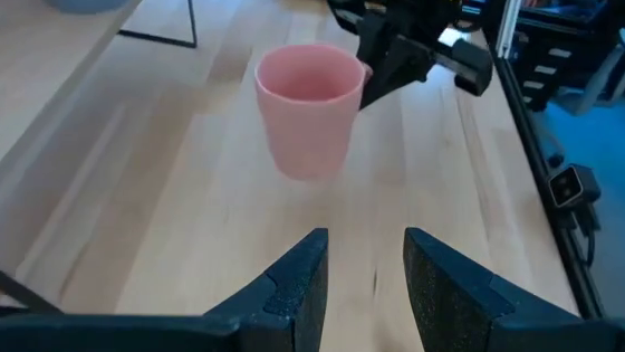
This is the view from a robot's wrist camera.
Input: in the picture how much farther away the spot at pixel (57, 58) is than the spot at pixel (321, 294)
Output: 20.8 cm
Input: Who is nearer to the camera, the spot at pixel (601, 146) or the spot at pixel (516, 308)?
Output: the spot at pixel (516, 308)
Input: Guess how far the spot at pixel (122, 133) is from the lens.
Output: 44.5 cm
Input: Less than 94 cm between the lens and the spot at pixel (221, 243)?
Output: yes
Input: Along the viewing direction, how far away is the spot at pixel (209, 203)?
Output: 40.5 cm
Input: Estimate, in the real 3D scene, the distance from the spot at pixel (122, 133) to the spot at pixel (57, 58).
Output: 15.9 cm
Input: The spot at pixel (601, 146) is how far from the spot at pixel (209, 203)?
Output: 214.4 cm
